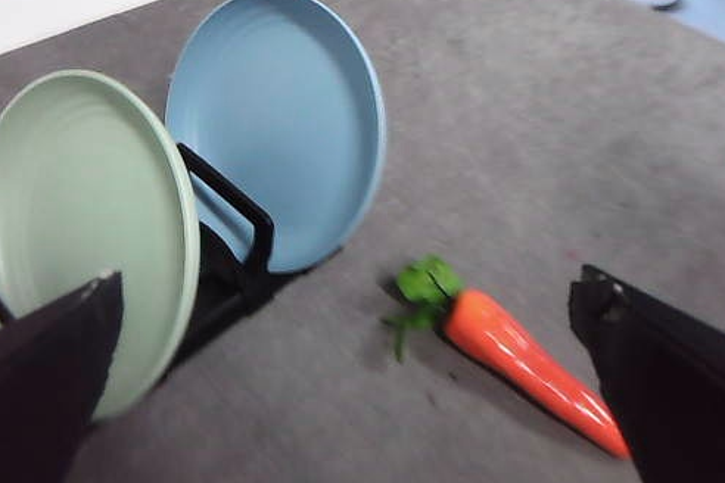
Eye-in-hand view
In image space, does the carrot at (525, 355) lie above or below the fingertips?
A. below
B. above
A. below
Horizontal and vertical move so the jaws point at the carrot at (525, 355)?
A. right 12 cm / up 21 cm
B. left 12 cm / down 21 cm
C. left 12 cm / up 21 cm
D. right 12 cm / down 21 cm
D. right 12 cm / down 21 cm
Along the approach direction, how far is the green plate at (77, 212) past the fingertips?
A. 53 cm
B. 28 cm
B. 28 cm
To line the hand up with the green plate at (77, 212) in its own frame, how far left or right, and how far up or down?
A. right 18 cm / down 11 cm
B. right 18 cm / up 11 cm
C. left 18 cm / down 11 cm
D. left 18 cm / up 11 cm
C. left 18 cm / down 11 cm
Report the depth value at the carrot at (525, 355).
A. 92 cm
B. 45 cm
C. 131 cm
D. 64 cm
B. 45 cm
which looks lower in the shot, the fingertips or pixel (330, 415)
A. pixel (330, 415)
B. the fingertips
A. pixel (330, 415)
